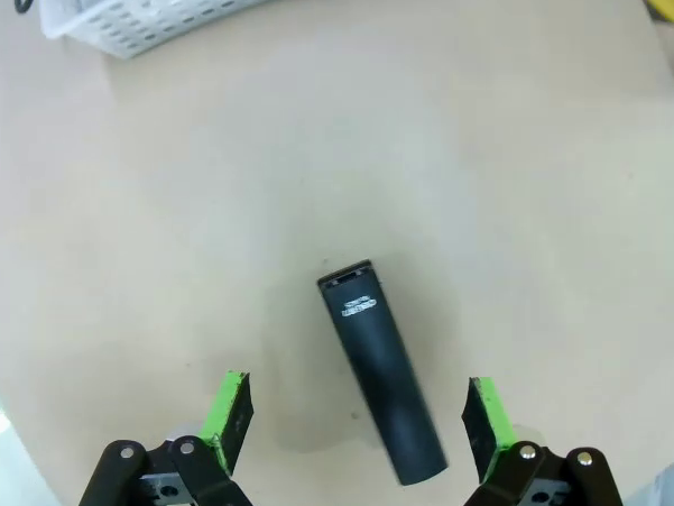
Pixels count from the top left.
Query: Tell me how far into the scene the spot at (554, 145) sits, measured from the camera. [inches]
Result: 7.6
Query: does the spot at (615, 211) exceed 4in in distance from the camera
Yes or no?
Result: Yes.
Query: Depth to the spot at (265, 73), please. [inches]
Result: 7.7
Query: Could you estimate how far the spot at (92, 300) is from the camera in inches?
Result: 8.3
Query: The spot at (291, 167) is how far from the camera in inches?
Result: 7.9
